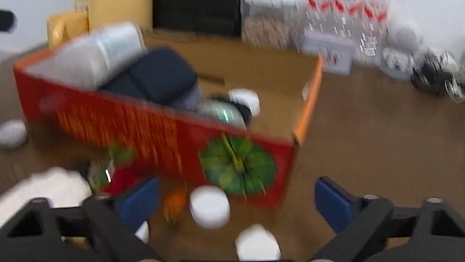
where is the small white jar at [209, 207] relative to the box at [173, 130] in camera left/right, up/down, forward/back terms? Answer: Right 2.6 cm / down 5.8 cm / back 0.4 cm.
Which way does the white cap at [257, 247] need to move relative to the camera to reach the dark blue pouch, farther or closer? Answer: Farther.
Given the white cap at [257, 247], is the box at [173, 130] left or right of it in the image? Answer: Left.
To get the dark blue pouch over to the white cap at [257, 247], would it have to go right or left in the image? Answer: Right.
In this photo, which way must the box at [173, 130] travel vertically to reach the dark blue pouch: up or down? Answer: Up.
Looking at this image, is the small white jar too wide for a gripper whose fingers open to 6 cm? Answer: No.
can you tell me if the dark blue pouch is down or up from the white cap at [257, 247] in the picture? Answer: Up.
